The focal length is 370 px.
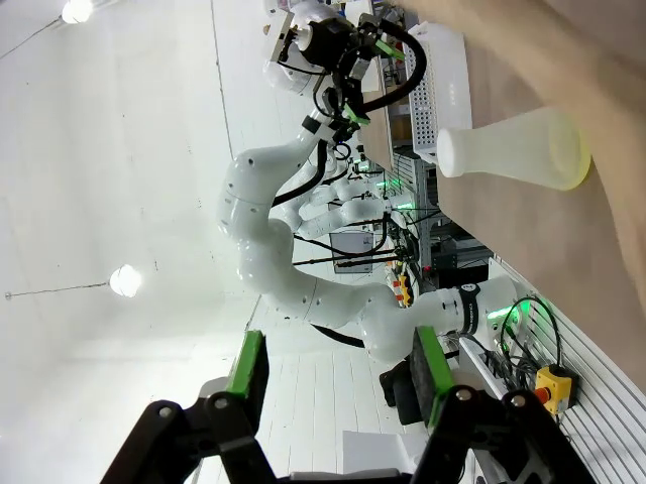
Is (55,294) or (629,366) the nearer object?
(629,366)

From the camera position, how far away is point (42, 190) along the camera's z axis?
3821 mm

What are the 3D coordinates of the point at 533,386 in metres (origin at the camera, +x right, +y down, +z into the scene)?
(0.476, 0.321, 0.697)

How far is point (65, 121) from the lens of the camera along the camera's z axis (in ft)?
12.688

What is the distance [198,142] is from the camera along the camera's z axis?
431.4cm

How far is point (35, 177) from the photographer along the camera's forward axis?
3.684m

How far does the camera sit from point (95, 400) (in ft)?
9.514

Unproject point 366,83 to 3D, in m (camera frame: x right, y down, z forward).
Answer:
(0.197, -0.770, 1.598)

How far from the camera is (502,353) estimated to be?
2.695 ft

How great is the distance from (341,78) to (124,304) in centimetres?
581.6

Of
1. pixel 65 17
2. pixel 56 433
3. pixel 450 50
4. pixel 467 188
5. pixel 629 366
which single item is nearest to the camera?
pixel 629 366

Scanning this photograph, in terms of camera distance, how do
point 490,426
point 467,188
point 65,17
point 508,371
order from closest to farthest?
point 490,426 < point 467,188 < point 508,371 < point 65,17

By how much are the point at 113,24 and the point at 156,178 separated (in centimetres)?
223.2

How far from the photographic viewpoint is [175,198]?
456.0 centimetres

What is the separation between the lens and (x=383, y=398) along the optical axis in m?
2.873

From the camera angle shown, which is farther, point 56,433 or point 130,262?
point 130,262

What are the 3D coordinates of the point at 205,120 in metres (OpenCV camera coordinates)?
(-1.494, -1.574, 4.214)

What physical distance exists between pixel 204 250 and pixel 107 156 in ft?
6.213

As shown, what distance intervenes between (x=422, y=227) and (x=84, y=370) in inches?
153.70

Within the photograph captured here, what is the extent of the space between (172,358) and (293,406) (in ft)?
5.293

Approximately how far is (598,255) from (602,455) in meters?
0.426

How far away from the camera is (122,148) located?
13.729 feet

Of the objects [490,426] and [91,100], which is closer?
[490,426]
